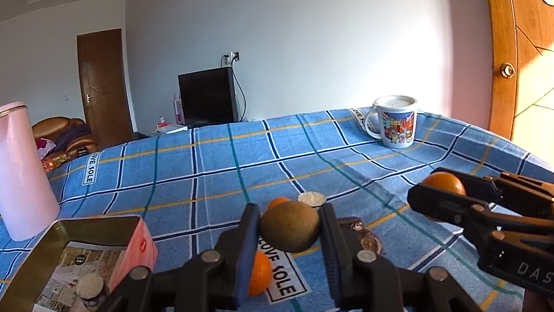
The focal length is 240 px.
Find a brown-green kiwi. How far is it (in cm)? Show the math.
Location: (290, 226)
Endpoints: (285, 252), (295, 200)
Apparent span = √((295 - 285)² + (252 - 200)²) = 53 px
Actual span ≈ 2.5 cm
Distance from the camera = focal length × actual span / apparent span = 240 × 2.5 / 53 = 11.3 cm
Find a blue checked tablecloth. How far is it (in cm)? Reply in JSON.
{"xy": [217, 171], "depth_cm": 41.4}
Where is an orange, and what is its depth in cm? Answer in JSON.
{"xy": [443, 184], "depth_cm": 13.4}
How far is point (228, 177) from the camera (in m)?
0.400
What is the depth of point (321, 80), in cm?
138.8
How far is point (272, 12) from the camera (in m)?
1.426
